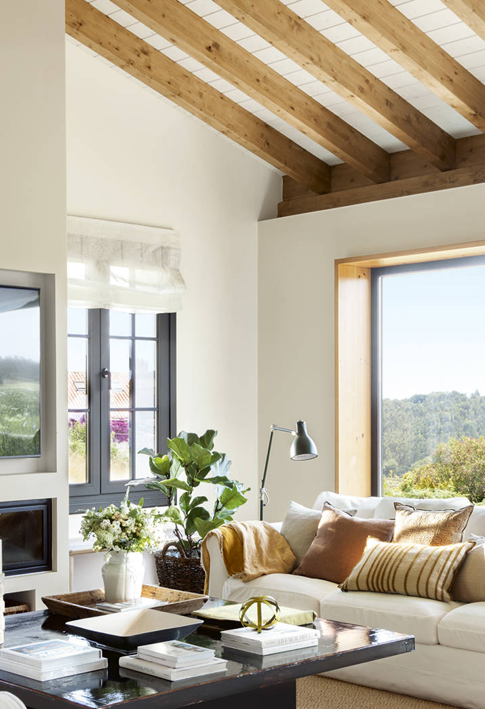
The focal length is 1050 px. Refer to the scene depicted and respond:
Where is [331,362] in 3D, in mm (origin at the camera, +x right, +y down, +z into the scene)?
(566, 52, 6630)

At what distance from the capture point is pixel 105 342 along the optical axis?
20.6 ft

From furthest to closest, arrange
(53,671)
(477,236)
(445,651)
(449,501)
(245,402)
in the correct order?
(245,402) > (477,236) > (449,501) > (445,651) > (53,671)

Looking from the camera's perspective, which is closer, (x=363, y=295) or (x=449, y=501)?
(x=449, y=501)

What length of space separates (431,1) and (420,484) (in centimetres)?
286

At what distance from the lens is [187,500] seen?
5724 millimetres

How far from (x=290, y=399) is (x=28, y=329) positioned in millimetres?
2161

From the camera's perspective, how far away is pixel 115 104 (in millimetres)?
6352

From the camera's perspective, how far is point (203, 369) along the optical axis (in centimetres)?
676

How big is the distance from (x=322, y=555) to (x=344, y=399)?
1741mm

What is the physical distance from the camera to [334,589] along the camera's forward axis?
4776mm

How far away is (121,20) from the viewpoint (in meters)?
5.96

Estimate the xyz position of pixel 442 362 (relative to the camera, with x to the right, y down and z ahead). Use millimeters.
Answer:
(1249, 54, 6481)

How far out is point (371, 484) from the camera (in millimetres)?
6753

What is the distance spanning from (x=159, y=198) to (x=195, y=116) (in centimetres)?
61

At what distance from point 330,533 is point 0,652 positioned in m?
2.11

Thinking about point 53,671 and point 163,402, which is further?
point 163,402

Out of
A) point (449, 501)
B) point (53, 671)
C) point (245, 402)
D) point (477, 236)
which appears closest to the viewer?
point (53, 671)

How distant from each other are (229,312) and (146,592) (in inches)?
120

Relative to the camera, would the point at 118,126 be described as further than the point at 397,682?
Yes

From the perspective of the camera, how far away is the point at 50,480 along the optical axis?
5.22 m

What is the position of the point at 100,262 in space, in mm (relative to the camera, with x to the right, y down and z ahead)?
(-822, -528, 6120)

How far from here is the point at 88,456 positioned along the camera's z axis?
6201mm
